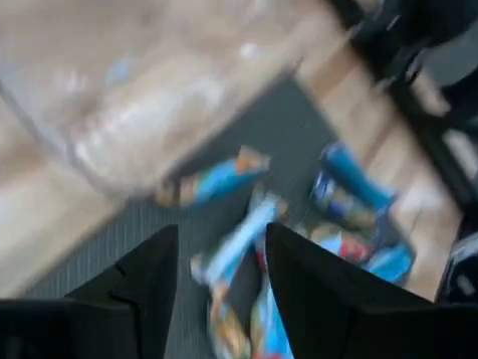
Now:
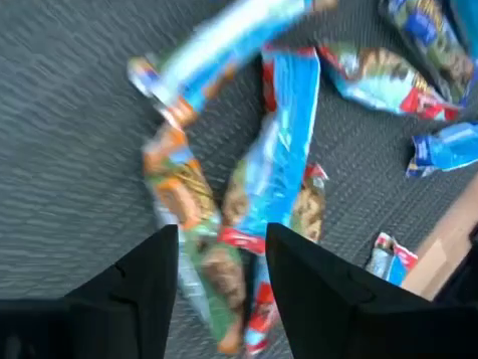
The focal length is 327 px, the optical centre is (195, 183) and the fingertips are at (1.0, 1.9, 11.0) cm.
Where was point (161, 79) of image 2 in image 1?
[209, 268]
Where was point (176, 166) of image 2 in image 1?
[223, 317]
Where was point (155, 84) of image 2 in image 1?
[207, 272]
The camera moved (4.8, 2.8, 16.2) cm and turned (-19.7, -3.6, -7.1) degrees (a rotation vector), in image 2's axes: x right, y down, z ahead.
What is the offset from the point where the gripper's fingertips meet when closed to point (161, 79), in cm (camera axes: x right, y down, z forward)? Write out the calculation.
Match in image 1: (209, 268)
Lens distortion: small
Corrected for the turn = (209, 268) rotated by (19.7, 3.6, 7.1) degrees = (226, 156)
Shift in y = 156 − 79 = 77 px
Pixels from centre = 156 − 183 = -27 px
Depth = (focal length × move down − pixels from centre × move ahead) / shift = (327 × 2.8 − (-27) × 16.2) / 77 = (915.6 − (-437.4)) / 77 = 1353 / 77 = 17.6 cm
Right of the camera = (x − centre x) × depth / focal length = (161 − 195) × 17.6 / 327 = -1.8 cm
Down from the camera = (y − centre y) × depth / focal length = (79 − 183) × 17.6 / 327 = -5.6 cm
From the fingertips = (right, down, depth) − fingertips = (-1.8, -5.6, 17.6) − (1.0, 1.9, 11.0) = (-2.8, -7.5, 6.6) cm
Between the fingers? no
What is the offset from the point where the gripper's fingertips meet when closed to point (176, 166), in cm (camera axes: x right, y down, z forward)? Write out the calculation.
Match in image 1: (223, 317)
Lens distortion: small
Corrected for the turn = (223, 317) rotated by (19.7, 3.6, 7.1) degrees = (232, 202)
Shift in x = 232 − 176 = 56 px
Pixels from centre = 232 − 195 = 37 px
Depth = (focal length × move right − pixels from centre × move ahead) / shift = (327 × 4.8 − 37 × 16.2) / 56 = (1569.6 − 599.4) / 56 = 970.2 / 56 = 17.3 cm
Right of the camera = (x − centre x) × depth / focal length = (176 − 195) × 17.3 / 327 = -1.0 cm
Down from the camera = (y − centre y) × depth / focal length = (166 − 183) × 17.3 / 327 = -0.9 cm
From the fingertips = (right, down, depth) − fingertips = (-1.0, -0.9, 17.3) − (1.0, 1.9, 11.0) = (-2.0, -2.8, 6.3) cm
Between the fingers? no
